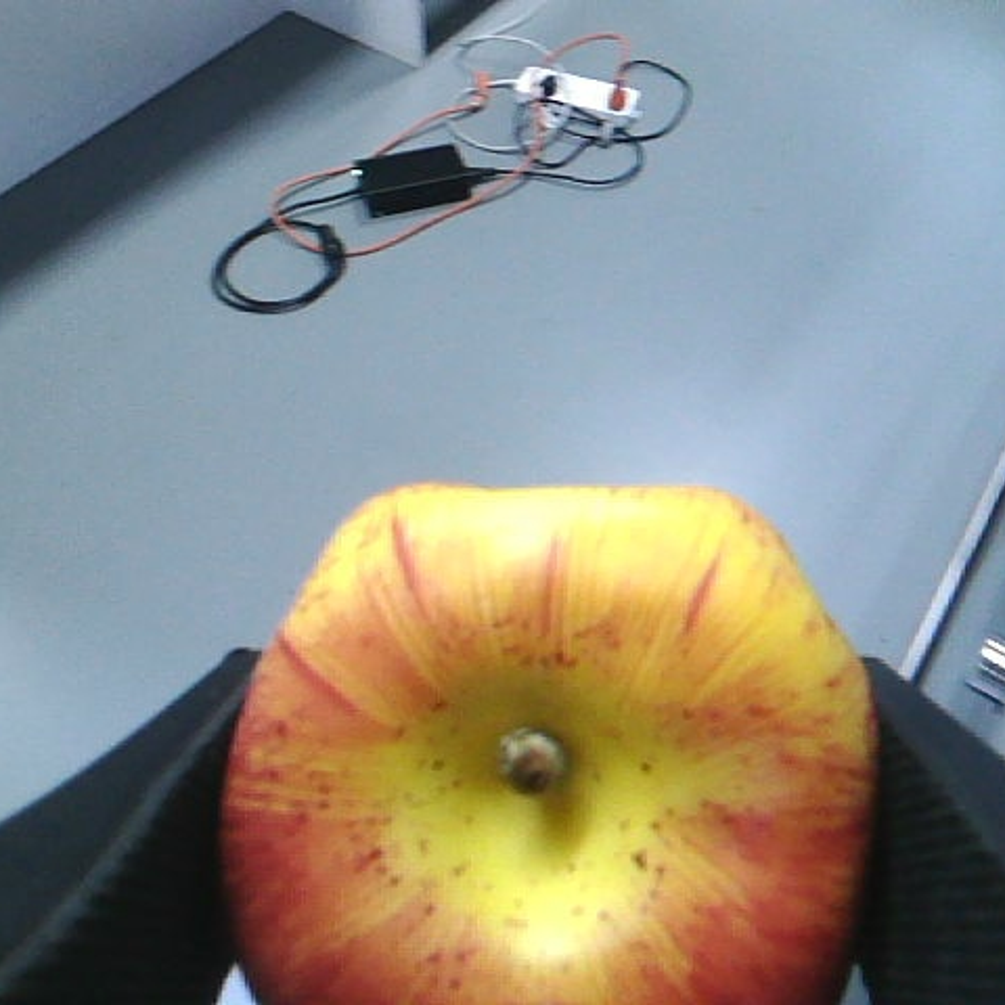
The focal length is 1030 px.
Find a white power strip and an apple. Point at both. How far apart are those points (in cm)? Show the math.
White power strip: pixel (593, 95), depth ≈ 186.7 cm
Apple: pixel (551, 758), depth ≈ 9.5 cm
Difference across the image ≈ 70.8 cm
Depth difference = 186.7 − 9.5 = 177.2 cm
Distance = √(difference across the image² + depth difference²) = √(70.8² + 177.2²) = 190.8 cm
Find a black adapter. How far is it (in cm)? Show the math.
Position in the image: (417, 179)
Edge pixels: (358, 190), (465, 170)
Apparent size = √((465 − 358)² + (190 − 170)²) = 109 px
True size ≈ 17.7 cm
Distance = focal length × true size / apparent size = 1030 × 17.7 / 109 = 167.3 cm
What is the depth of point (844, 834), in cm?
9.3
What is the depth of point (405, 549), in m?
0.099
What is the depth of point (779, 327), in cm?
159.6
